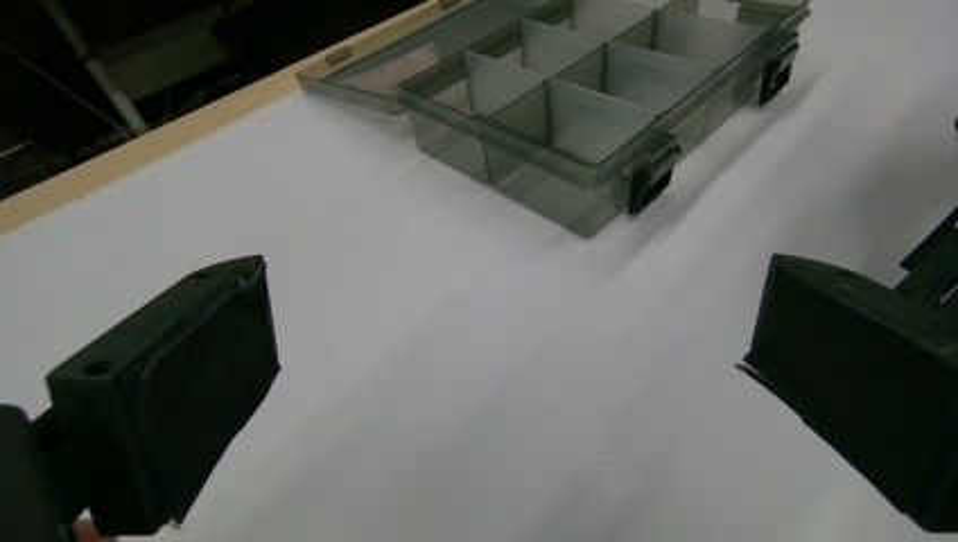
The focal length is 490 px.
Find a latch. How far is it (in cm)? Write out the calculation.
Location: (660, 154)
Opposite edges: (636, 214), (668, 134)
Size in pixels = √((668 - 636)² + (214 - 134)²) = 86 px
Physical size ≈ 3.6 cm
Depth = focal length · physical size / size in pixels = 490 · 3.6 / 86 = 20.5 cm
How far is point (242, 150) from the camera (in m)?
0.321
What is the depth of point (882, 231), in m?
0.205
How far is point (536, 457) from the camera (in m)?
0.161
